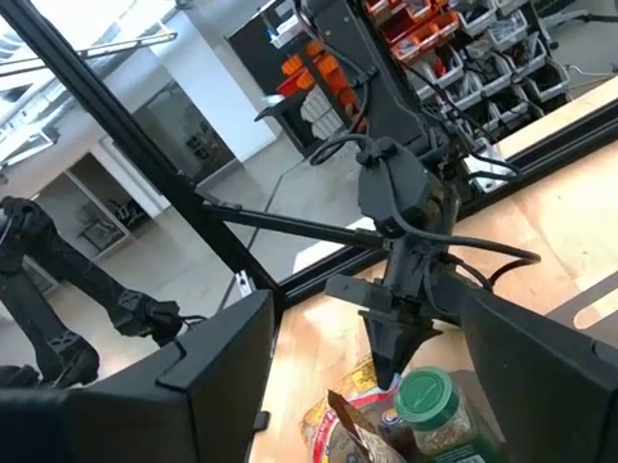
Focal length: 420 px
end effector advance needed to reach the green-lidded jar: 12.1cm.
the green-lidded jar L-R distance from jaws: 5.9cm right.
